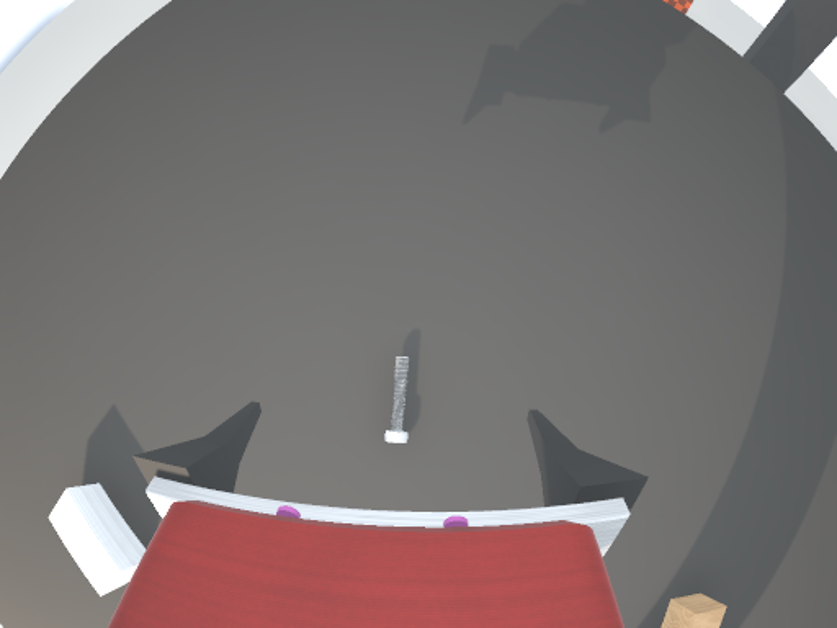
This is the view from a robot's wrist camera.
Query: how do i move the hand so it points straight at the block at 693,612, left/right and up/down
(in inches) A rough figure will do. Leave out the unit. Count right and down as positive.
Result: (+8, +7)
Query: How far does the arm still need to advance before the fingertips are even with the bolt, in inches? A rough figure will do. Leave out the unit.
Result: 3
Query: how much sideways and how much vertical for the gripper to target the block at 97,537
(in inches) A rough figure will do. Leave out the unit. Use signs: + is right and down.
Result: (-8, +4)
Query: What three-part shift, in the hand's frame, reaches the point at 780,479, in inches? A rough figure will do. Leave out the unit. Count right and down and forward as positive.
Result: (+13, +5, +1)
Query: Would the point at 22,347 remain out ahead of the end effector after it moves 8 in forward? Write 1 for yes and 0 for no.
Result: 0
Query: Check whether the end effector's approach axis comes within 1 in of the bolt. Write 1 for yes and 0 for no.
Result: 0
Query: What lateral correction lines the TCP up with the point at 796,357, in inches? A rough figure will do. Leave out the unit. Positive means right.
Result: +14
